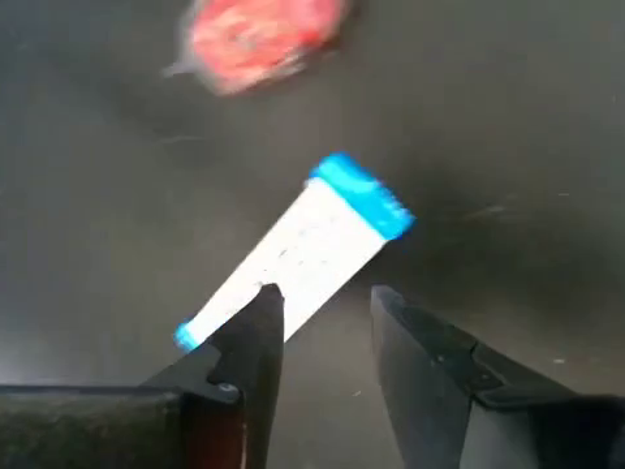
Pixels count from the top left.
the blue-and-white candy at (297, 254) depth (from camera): 13.7 cm
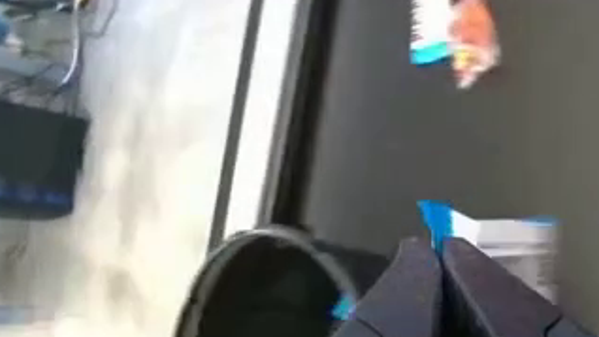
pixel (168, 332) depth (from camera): 211.5 cm
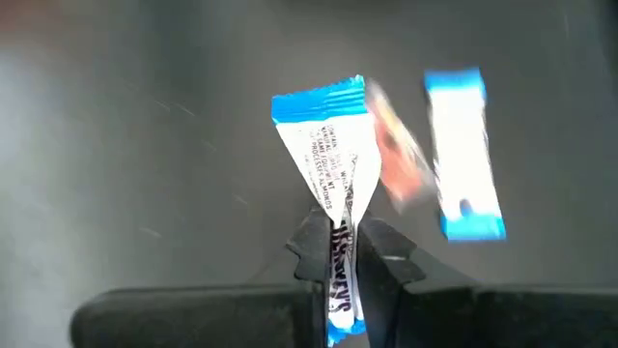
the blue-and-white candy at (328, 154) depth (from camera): 10.4 cm
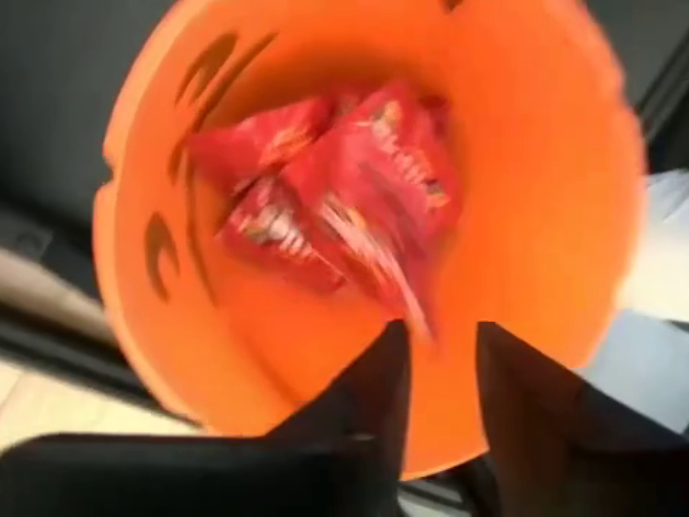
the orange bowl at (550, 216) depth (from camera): 19.3 cm
